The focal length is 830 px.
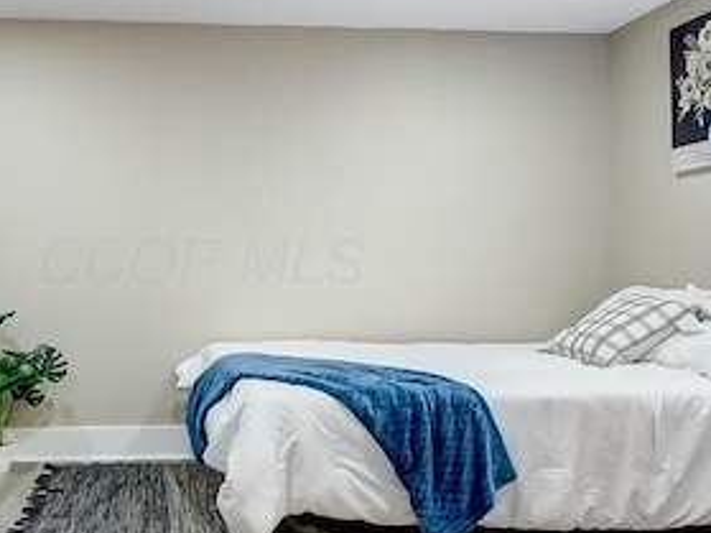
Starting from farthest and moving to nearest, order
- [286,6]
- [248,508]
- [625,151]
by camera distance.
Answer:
[625,151]
[286,6]
[248,508]

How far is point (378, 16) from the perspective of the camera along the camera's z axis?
4.56 m

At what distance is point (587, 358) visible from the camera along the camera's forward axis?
12.8 ft

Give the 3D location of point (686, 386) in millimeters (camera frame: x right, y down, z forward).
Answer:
(1177, 437, 3317)

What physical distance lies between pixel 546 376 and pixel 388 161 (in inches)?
72.8

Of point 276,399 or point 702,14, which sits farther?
point 702,14

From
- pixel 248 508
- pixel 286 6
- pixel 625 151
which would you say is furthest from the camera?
pixel 625 151

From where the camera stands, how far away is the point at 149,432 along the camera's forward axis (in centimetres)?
441

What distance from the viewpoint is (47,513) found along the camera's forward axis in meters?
3.31

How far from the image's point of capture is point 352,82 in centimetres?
481

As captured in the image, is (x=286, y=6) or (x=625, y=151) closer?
(x=286, y=6)

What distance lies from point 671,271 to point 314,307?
1848 mm

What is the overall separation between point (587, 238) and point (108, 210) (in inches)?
110

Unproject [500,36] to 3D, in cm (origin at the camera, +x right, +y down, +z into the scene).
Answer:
(81, -133, 504)

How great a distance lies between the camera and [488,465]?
2997 millimetres

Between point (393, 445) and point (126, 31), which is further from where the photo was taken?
point (126, 31)

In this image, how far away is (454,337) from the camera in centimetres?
494

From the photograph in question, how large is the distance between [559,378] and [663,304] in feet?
2.72

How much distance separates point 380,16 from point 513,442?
2.49 metres

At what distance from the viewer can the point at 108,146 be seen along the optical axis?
14.5ft

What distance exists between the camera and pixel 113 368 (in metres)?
4.39

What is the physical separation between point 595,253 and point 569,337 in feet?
3.70

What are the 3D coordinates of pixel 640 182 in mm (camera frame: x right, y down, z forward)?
(1519, -464, 4915)
